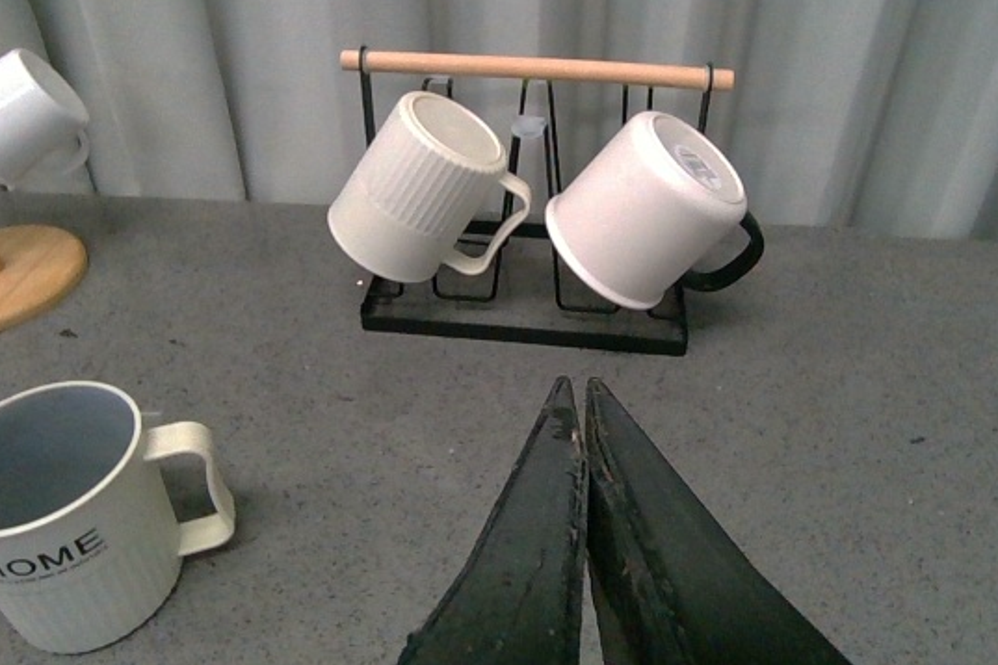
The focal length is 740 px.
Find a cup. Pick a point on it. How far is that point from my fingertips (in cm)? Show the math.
Where the fingertips would meet: pixel (557, 396), depth ≈ 10.0 cm
Cup: pixel (45, 495), depth ≈ 33.7 cm
Ahead = object depth − fingertip depth = 33.7 − 10.0 = 23.7 cm
Right of the fingertips ≈ -21.7 cm
Down from the fingertips ≈ 10.0 cm
Total distance = √(ahead² + right² + down²) = √(23.7² + (-21.7)² + 10.0²) = 33.7 cm
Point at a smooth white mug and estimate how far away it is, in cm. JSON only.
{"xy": [12, 114], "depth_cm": 47.7}
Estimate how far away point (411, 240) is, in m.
0.450
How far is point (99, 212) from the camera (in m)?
0.646
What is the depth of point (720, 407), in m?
0.457
